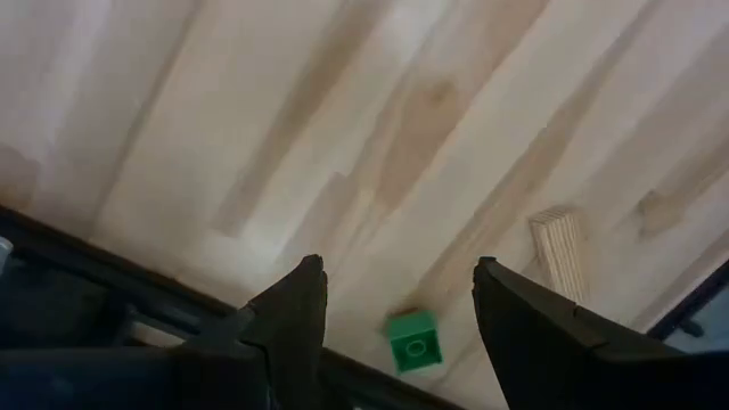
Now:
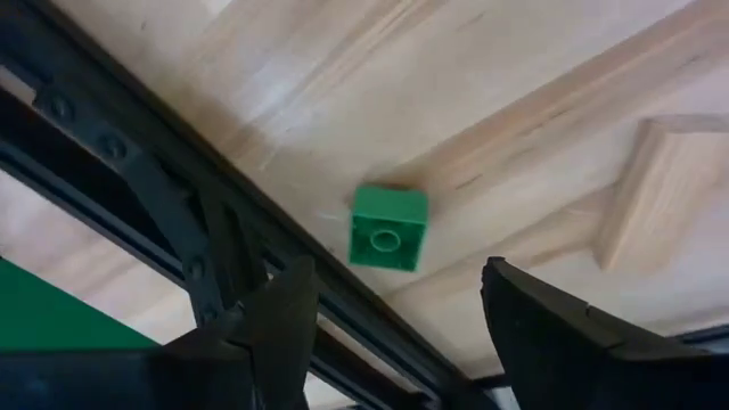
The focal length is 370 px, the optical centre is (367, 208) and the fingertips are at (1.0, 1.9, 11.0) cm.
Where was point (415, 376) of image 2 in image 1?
out of view
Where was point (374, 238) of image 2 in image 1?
[408, 349]
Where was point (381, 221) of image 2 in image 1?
[408, 337]
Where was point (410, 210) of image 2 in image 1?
[423, 323]
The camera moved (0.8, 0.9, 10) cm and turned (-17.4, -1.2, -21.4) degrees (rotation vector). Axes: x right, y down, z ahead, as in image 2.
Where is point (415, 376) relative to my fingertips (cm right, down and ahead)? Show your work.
Same point in image 1: out of view, so can't triangulate
Estimated depth ≈ 25.9 cm
Right of the camera = (x - centre x) × depth / focal length = (415 - 367) × 25.9 / 370 = 3.4 cm
Down from the camera = (y - centre y) × depth / focal length = (376 - 208) × 25.9 / 370 = 11.8 cm
Offset = (right, down, depth) - fingertips = (3.4, 11.8, 25.9) - (1.0, 1.9, 11.0) = (2.4, 9.9, 14.9) cm
Between the fingers? no
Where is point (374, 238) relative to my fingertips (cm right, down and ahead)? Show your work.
Same point in image 1: (408, 349)
Lens distortion: small
With the camera's turn undone = (408, 349) rotated by (17.4, 1.2, 21.4) degrees = (382, 239)
Parallax in x = 382 - 374 = 8 px, too small to triangulate
Estimated depth ≈ 17.1 cm
Right of the camera = (x - centre x) × depth / focal length = (374 - 367) × 17.1 / 370 = 0.3 cm
Down from the camera = (y - centre y) × depth / focal length = (238 - 208) × 17.1 / 370 = 1.4 cm
Offset = (right, down, depth) - fingertips = (0.3, 1.4, 17.1) - (1.0, 1.9, 11.0) = (-0.7, -0.5, 6.1) cm
Between the fingers? no
